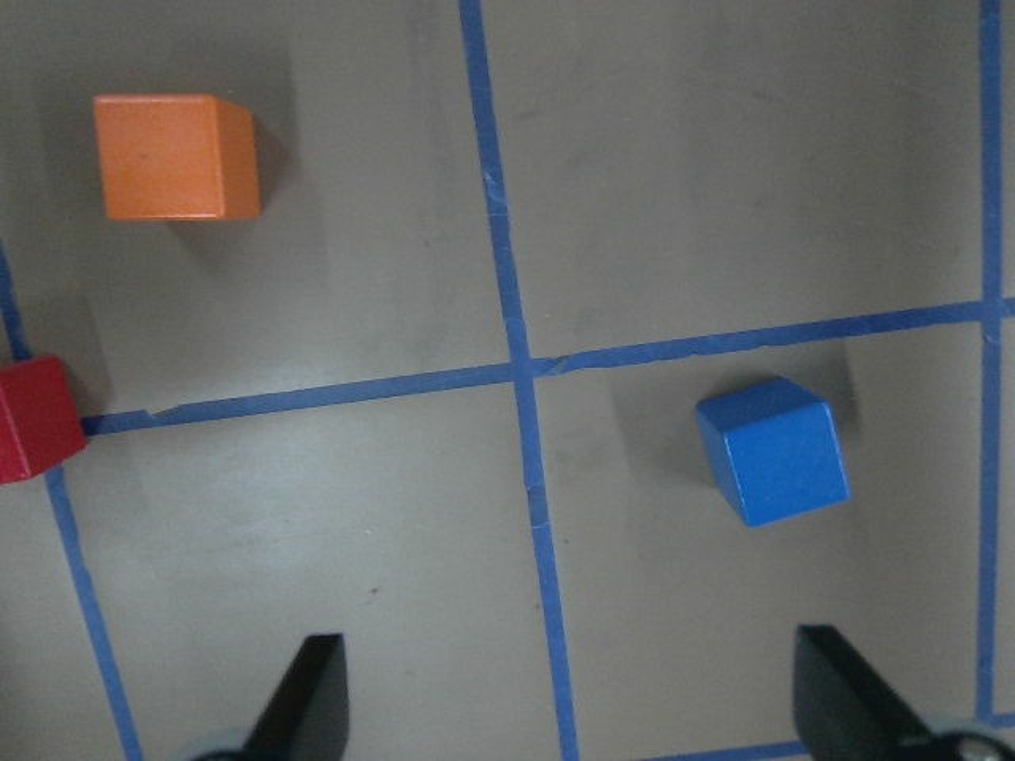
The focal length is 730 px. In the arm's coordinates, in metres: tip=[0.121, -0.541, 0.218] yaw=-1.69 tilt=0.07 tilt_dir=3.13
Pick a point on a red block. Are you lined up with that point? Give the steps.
Red block: at (40, 427)
Going straight down, the gripper lands at: (532, 424)
Error right in the image ≈ -0.232 m
Error up in the image ≈ 0.010 m
Image right, in the arm's axes = (cos(yaw), sin(yaw)) = (cos(-1.69), sin(-1.69)) = (-0.119, -0.993)
Image up, in the arm's axes = (-sin(yaw), cos(yaw)) = (0.993, -0.119)
Move = error right × image right + error up × image up = -0.232 × (-0.119, -0.993) + 0.010 × (0.993, -0.119) = (0.038, 0.229) m
New position = tip + move = (0.121, -0.541) + (0.038, 0.229) = (0.159, -0.312) m
Distance to move = √(0.038² + 0.229²) = 0.232 m
Lined up (within 0.02 m)? 0.232 ≥ 0.02, so no
